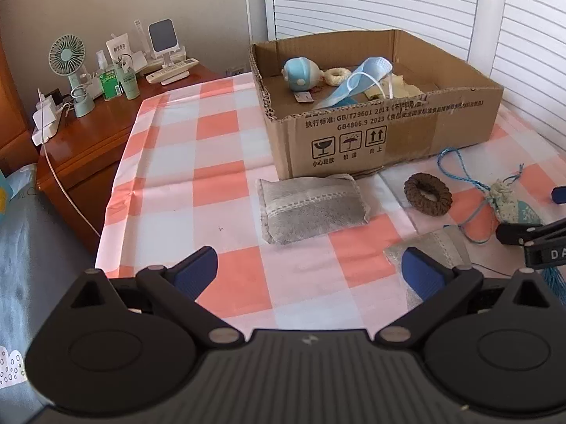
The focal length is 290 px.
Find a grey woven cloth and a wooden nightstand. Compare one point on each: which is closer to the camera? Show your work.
Grey woven cloth: at (298, 208), depth ≈ 22.8 cm
Wooden nightstand: at (85, 150), depth ≈ 43.6 cm
Depths: 22.8 < 43.6
Closer to the camera: grey woven cloth
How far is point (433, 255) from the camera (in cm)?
19.2
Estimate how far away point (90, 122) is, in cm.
51.4
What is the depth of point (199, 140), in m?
0.334
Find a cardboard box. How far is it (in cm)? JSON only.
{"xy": [368, 136], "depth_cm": 24.6}
